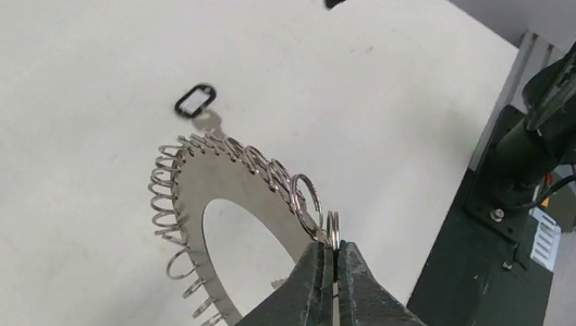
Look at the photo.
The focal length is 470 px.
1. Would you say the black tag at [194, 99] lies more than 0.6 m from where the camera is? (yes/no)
no
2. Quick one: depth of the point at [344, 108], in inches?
19.6 in from the camera.
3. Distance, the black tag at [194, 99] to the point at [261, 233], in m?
0.144 m or so.
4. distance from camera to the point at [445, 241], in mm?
Roughly 436 mm from the viewpoint.
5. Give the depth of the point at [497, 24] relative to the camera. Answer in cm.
Somewhere near 73.6 cm.
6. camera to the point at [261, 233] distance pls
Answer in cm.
38.7 cm, roughly.
